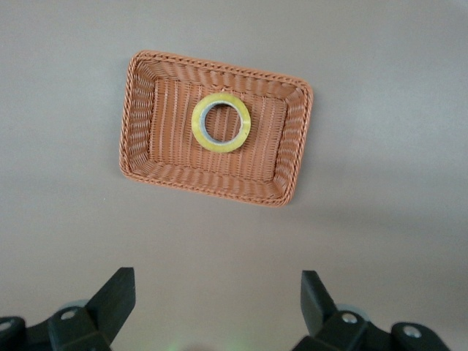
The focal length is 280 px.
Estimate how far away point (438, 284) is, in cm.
63.9
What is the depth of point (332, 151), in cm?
59.3
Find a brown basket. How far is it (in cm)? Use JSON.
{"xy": [161, 153], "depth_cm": 60.5}
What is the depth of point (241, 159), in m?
0.601
